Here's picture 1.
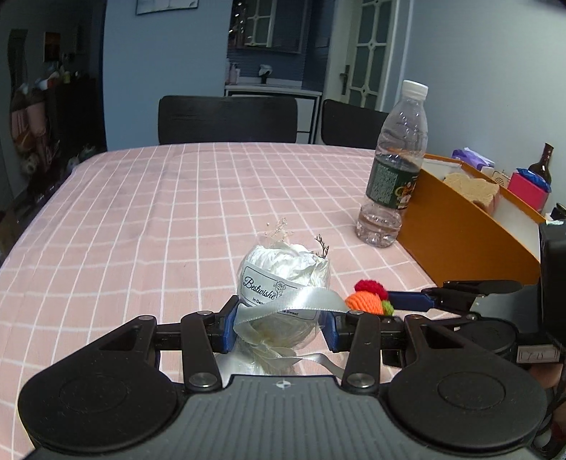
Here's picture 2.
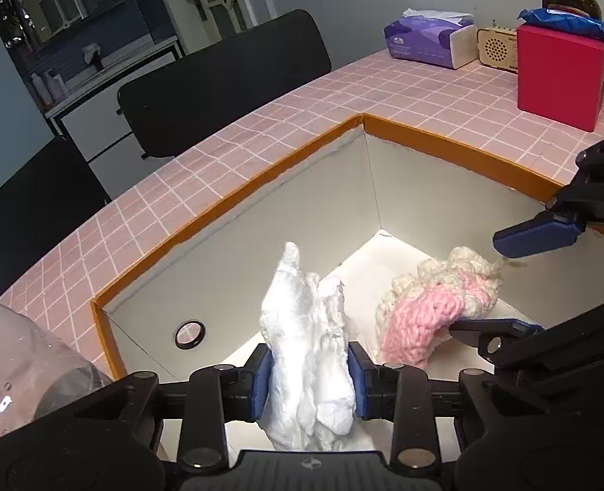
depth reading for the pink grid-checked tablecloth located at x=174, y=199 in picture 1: 0.41 meters
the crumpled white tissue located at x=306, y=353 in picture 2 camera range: 0.12 meters
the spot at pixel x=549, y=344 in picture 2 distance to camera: 0.09 meters
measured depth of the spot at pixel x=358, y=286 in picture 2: 0.27 meters
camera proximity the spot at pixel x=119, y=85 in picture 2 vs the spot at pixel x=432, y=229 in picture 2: the spot at pixel x=432, y=229 in picture 2
